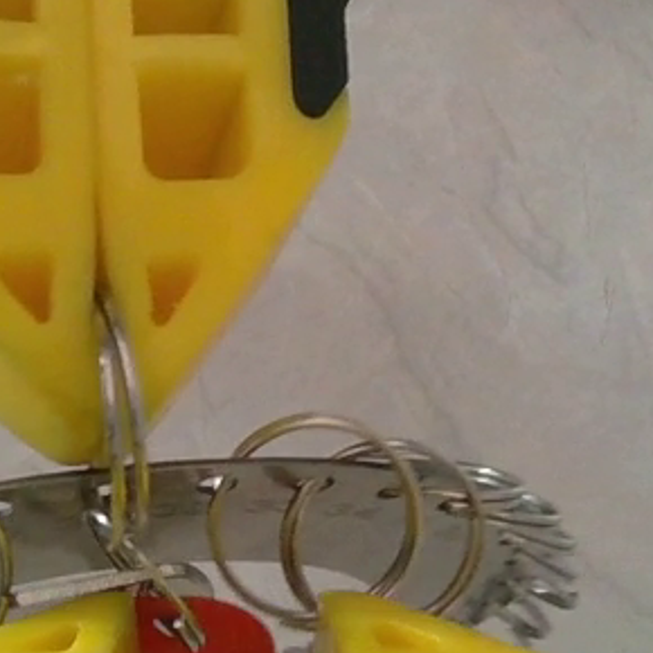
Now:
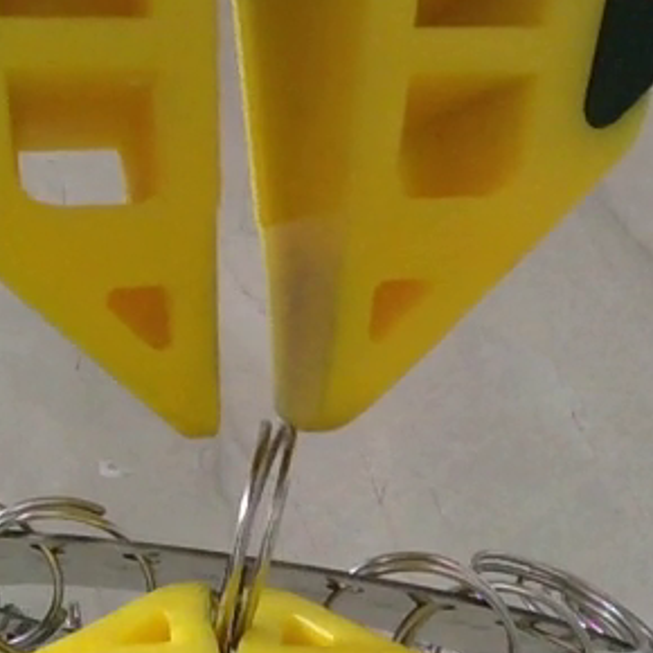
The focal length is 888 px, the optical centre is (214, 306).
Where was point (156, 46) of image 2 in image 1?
moved
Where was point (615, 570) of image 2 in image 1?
out of view
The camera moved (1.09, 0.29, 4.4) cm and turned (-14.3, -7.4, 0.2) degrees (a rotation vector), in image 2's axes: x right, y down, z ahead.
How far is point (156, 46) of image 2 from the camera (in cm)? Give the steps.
Same point in image 1: it moved, so can't triangulate
Depth ~ 6.2 cm
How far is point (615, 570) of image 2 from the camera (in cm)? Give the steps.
Same point in image 1: out of view, so can't triangulate
Depth ~ 29.9 cm
